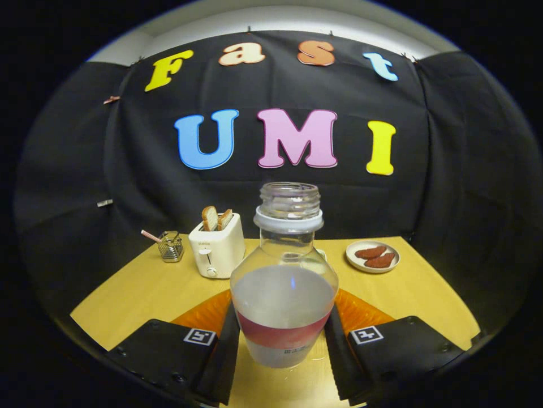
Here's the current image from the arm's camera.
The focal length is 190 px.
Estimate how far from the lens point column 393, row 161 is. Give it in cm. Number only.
77.1
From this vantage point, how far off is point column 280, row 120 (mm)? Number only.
748
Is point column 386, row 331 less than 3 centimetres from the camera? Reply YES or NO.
NO.
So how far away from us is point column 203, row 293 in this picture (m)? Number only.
0.448
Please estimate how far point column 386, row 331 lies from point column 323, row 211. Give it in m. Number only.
0.813
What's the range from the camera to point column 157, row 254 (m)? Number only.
0.652
